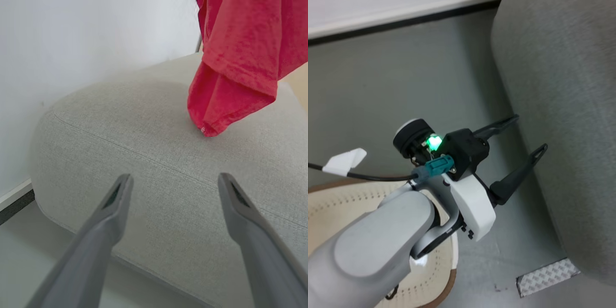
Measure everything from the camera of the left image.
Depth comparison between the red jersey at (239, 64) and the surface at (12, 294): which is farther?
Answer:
surface at (12, 294)
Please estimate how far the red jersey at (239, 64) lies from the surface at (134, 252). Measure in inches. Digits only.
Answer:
13.3
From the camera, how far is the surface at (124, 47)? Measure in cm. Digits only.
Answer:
72.8
